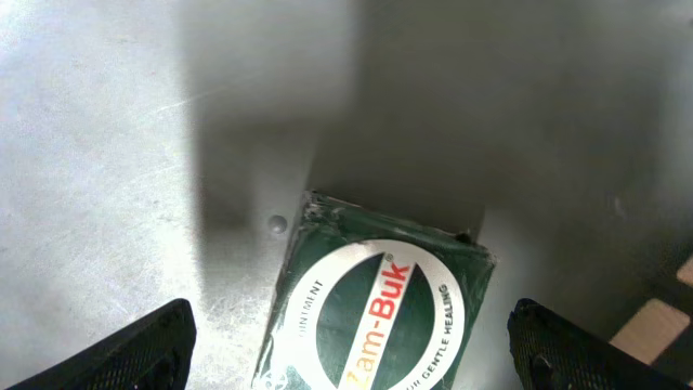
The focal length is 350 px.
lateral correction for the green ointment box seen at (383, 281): right
